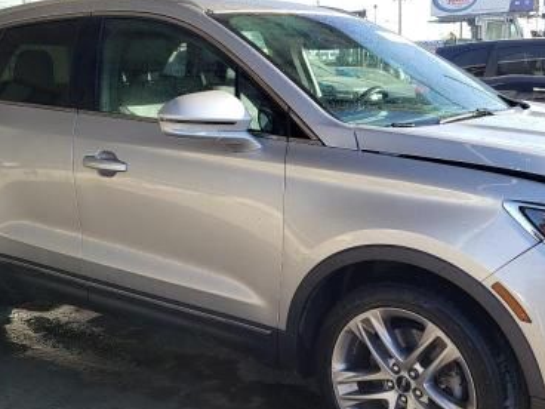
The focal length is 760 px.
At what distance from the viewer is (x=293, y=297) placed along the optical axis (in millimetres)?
3044

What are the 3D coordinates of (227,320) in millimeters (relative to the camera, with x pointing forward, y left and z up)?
(3298, 194, -502)

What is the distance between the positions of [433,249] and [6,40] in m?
2.79

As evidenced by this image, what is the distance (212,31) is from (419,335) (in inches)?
61.7

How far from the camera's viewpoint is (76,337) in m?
4.65

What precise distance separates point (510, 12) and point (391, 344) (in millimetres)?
67193

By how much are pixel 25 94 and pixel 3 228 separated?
72cm

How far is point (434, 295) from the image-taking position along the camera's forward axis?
2.70 m

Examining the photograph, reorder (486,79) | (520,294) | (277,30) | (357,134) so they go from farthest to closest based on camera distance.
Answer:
(486,79) → (277,30) → (357,134) → (520,294)

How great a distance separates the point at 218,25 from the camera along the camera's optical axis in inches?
132

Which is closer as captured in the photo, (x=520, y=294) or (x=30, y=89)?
(x=520, y=294)

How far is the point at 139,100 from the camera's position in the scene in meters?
3.66

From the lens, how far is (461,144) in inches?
107

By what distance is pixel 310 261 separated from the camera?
9.73 ft

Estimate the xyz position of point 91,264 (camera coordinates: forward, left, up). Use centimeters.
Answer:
(378, 87, -29)

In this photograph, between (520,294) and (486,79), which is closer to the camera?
(520,294)

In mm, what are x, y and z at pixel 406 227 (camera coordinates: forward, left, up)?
(2677, -475, -81)

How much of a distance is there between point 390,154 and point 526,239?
0.62 meters

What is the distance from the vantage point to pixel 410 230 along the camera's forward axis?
2.66 m

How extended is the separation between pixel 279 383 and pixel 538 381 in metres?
1.69

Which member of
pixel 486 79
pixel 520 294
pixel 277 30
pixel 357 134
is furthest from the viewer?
pixel 486 79

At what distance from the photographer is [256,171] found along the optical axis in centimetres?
310

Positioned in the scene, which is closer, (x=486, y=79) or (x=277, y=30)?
(x=277, y=30)
